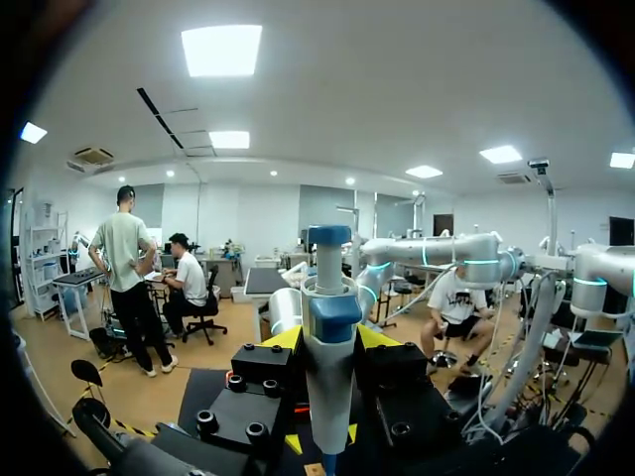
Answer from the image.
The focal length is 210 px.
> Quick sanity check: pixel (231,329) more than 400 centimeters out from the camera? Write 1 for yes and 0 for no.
0
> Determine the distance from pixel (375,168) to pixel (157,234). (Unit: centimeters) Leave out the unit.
544.3
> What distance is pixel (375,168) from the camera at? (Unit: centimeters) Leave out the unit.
406.1
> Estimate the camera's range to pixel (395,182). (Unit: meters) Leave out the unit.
4.857
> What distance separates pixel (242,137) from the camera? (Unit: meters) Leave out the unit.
2.489
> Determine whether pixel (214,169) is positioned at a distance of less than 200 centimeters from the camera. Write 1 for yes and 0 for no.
0
